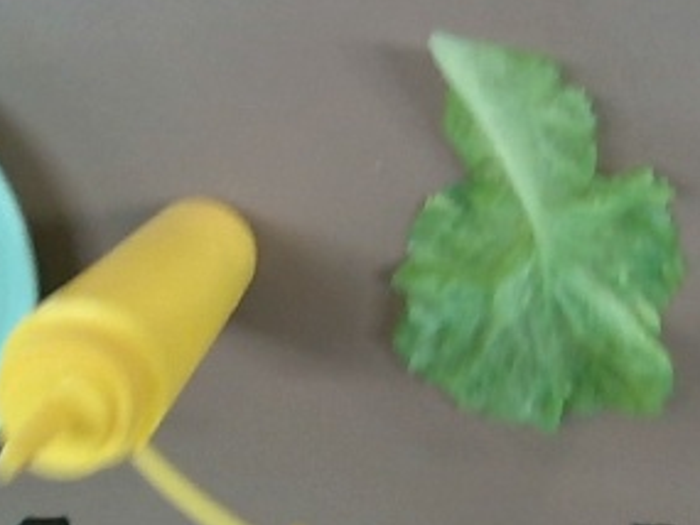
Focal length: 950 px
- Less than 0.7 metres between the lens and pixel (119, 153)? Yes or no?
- yes
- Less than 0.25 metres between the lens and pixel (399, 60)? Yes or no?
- no
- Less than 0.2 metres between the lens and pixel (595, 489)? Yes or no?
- no
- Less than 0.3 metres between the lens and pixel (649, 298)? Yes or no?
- no
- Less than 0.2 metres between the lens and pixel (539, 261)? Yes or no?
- no
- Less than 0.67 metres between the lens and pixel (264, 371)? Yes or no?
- yes
